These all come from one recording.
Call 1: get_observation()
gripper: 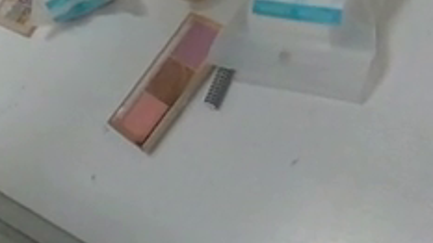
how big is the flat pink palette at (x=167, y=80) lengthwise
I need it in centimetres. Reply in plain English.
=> The longest side of the flat pink palette at (x=167, y=80) is approximately 10.6 cm.
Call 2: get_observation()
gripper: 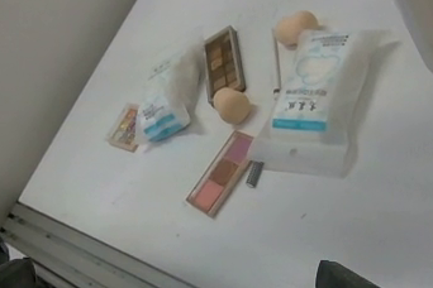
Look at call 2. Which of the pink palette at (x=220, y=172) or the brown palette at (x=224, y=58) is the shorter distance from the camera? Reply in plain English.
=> Of the brown palette at (x=224, y=58) and the pink palette at (x=220, y=172), the one nearer the lens is the pink palette.
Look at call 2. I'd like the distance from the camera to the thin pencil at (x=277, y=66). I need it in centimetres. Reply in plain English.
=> Along the camera's viewing axis, the thin pencil at (x=277, y=66) is 61.5 cm out.
